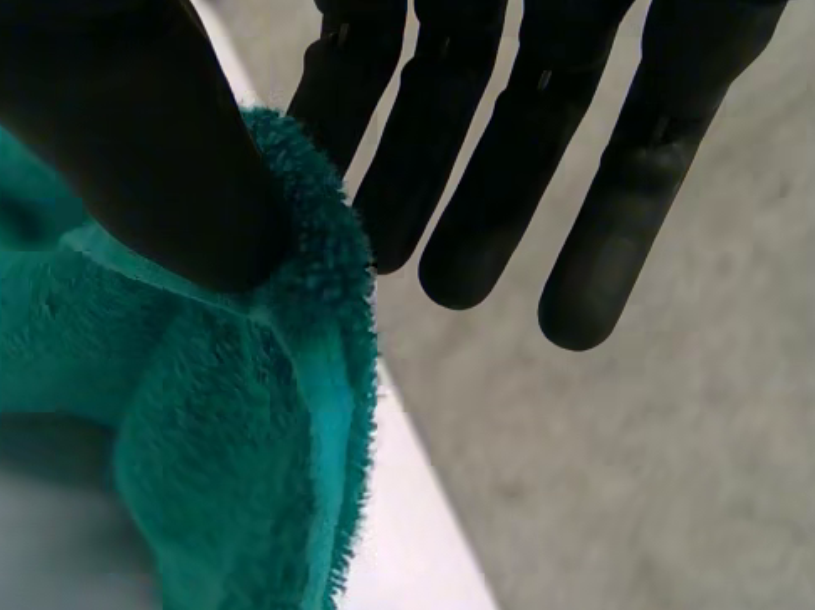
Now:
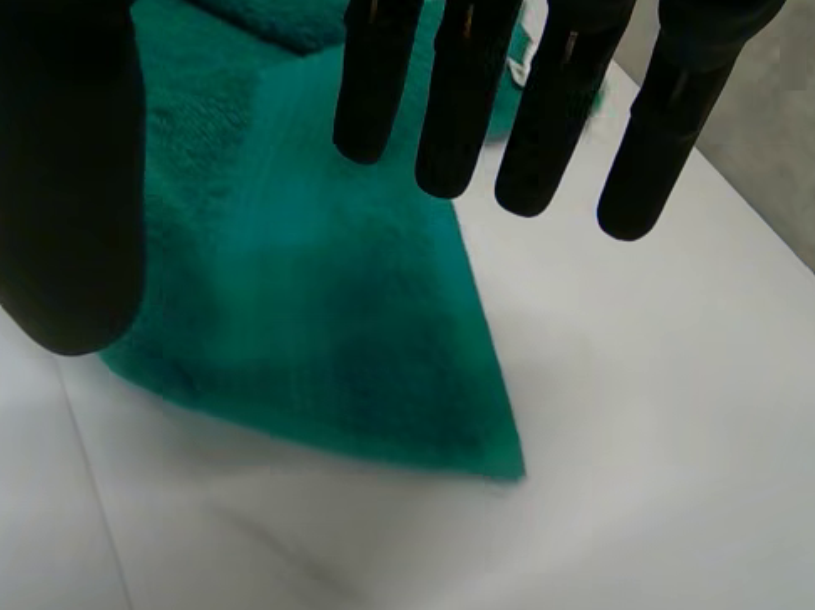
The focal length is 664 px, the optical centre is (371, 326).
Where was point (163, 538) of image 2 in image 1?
out of view
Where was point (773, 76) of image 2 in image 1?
[442, 336]
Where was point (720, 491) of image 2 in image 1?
out of view
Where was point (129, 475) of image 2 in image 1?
out of view
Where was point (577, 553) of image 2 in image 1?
out of view
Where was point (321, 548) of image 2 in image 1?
out of view
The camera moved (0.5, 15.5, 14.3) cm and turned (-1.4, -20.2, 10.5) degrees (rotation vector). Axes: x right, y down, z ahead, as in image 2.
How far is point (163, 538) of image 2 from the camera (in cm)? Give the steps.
Same point in image 1: out of view, so can't triangulate
Estimated depth ≈ 14.0 cm
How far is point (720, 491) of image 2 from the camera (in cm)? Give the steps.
Same point in image 1: out of view, so can't triangulate
Estimated depth ≈ 25.1 cm
